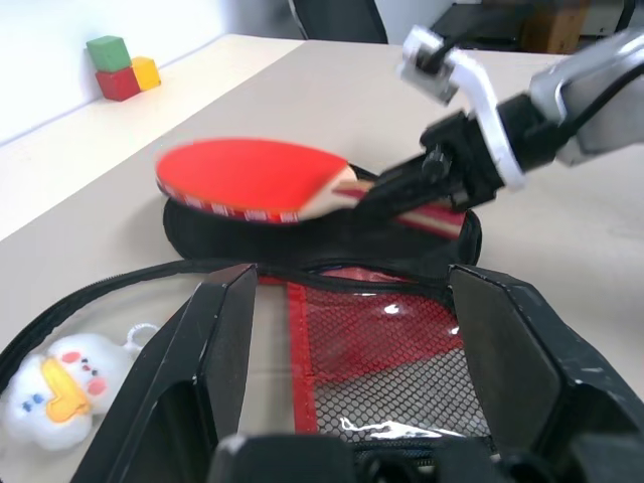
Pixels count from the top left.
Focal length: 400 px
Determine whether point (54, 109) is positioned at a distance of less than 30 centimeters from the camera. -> no
